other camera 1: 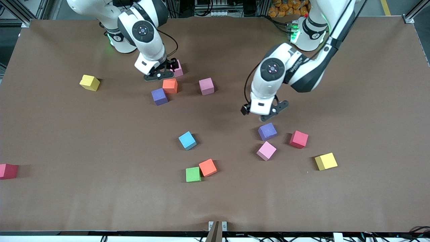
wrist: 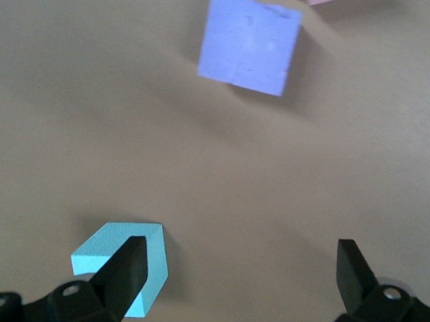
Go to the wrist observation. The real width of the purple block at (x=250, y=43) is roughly 0.063 metres.
